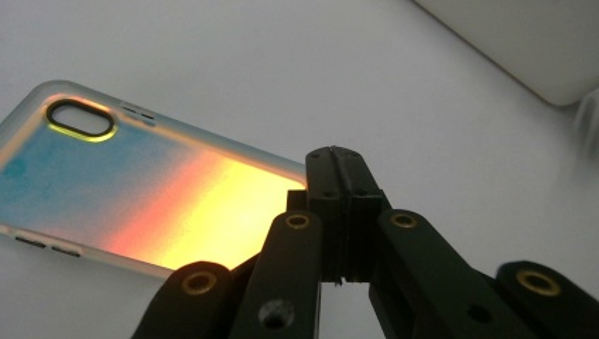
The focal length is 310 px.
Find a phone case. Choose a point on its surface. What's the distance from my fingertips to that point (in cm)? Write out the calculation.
Where the fingertips would meet: pixel (327, 187), depth ≈ 11.2 cm
Phone case: pixel (146, 195), depth ≈ 14.5 cm
Ahead = object depth - fingertip depth = 14.5 - 11.2 = 3.3 cm
Right of the fingertips ≈ -8.3 cm
Down from the fingertips ≈ 0.6 cm
Straight-line distance = √(ahead² + right² + down²) = √(3.3² + (-8.3)² + 0.6²) = 9.0 cm
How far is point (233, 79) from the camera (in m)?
0.197
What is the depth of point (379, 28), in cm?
27.7
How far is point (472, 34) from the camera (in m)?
0.300
